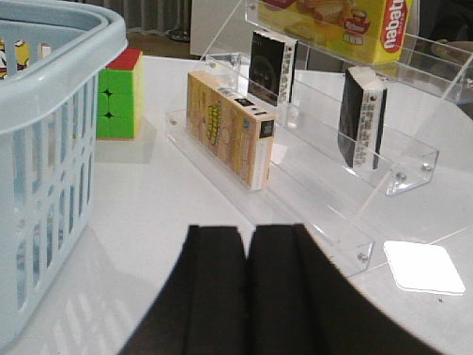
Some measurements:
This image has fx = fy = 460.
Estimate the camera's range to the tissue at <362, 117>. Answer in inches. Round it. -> around 15 inches
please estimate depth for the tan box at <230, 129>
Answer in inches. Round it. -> around 19 inches
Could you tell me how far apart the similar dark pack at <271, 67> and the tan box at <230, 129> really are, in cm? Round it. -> around 8 centimeters
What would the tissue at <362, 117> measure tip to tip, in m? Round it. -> around 0.08 meters
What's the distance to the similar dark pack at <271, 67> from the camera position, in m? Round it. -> around 0.50 meters
